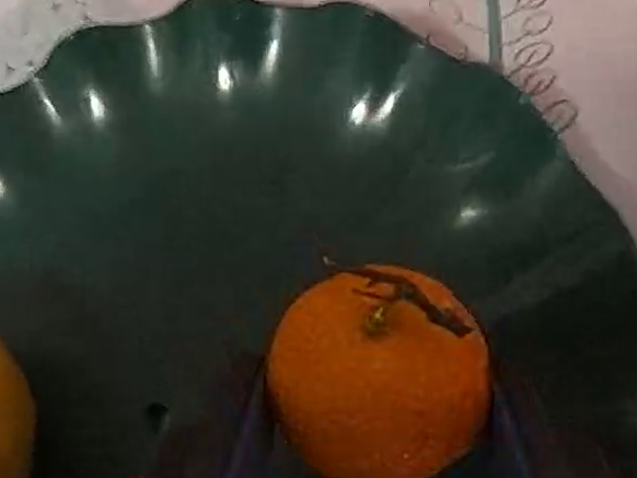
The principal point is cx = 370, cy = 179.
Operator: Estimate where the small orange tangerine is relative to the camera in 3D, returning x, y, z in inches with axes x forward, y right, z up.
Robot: (4.0, 0.0, -1.1)
